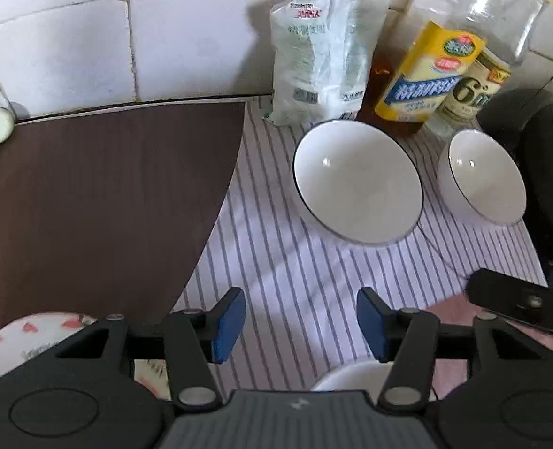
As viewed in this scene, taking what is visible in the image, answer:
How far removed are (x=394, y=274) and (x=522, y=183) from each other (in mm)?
196

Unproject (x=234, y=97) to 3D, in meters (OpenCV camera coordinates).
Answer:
(-0.045, -0.135, 0.360)

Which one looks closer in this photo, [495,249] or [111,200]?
[111,200]

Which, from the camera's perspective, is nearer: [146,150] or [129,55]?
[129,55]

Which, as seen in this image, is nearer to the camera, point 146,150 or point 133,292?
point 133,292

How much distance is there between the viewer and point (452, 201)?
33.8 centimetres

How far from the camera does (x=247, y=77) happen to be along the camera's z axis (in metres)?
0.335

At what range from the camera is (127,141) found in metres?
0.335

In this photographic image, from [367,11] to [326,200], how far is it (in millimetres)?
186

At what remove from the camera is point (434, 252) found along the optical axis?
14.00 inches

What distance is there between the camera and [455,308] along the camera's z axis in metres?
0.327

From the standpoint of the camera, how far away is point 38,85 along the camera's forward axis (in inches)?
10.29

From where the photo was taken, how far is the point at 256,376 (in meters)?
0.263

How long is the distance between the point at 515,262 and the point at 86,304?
474 millimetres

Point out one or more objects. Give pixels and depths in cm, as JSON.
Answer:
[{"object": "carrot-and-bunny plate", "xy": [35, 337], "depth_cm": 20.5}, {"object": "smaller bowl", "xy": [486, 179], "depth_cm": 36.6}, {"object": "white bag", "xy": [322, 60], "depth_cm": 30.2}, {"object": "brown mat", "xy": [82, 196], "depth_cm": 29.9}, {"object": "larger bowl", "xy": [357, 189], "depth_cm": 32.4}]

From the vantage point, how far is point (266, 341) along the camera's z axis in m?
0.278

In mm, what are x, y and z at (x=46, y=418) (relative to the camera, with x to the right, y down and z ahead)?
(-42, 35, 47)

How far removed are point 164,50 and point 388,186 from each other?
242mm
